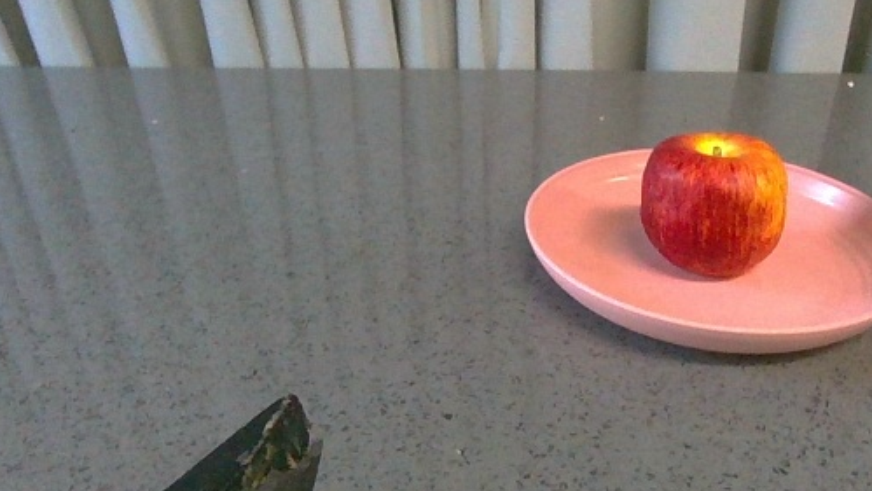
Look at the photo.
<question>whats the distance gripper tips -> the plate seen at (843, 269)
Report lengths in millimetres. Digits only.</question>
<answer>294</answer>
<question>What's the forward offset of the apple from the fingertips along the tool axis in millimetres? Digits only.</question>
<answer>211</answer>
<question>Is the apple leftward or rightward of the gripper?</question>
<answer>right</answer>
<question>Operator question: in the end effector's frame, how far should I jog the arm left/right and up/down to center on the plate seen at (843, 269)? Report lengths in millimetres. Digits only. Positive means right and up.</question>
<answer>[153, -112]</answer>
